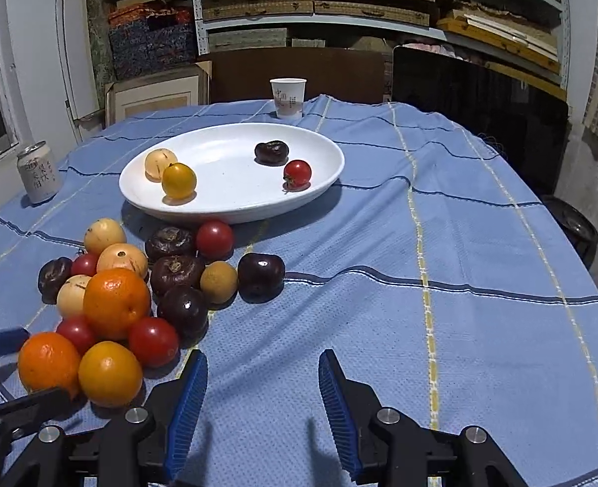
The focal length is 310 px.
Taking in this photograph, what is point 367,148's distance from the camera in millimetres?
469

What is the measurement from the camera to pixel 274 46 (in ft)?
4.216

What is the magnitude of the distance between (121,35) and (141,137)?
1418 mm

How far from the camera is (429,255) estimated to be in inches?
9.97

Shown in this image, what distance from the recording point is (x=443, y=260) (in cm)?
24.8

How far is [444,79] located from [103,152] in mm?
1344

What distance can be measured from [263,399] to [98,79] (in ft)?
6.346

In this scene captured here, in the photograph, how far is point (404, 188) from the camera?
0.339m

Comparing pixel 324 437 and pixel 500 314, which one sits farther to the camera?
pixel 500 314

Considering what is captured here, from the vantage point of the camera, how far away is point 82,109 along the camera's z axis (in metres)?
1.274

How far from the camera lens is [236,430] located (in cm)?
13.2

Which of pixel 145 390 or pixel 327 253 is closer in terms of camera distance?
pixel 145 390

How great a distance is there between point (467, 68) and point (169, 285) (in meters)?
1.493

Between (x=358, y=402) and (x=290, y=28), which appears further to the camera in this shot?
(x=290, y=28)

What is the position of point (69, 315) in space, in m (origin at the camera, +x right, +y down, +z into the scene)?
(-0.161, 0.046, 0.166)

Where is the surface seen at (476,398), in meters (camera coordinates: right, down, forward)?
(0.112, 0.088, 0.146)

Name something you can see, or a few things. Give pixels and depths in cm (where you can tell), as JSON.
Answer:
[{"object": "red tomato", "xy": [297, 174], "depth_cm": 31.3}, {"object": "can", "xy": [37, 179], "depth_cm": 33.1}, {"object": "paper cup", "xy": [288, 98], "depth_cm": 57.5}, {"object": "pale fruit", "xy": [159, 164]}, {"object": "white plate", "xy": [233, 210], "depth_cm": 23.9}, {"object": "blue tablecloth", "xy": [436, 250], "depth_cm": 26.0}]

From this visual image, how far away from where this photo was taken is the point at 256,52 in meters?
1.271
